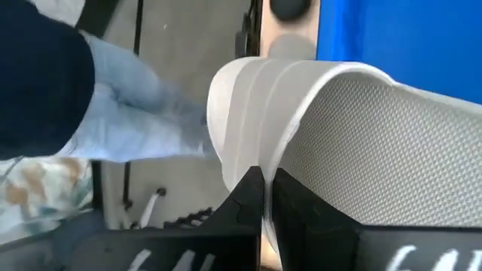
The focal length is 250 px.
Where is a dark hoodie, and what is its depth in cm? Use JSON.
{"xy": [47, 74], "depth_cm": 58.2}
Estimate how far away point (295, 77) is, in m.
0.110
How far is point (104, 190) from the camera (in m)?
2.113
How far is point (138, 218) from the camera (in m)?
1.896
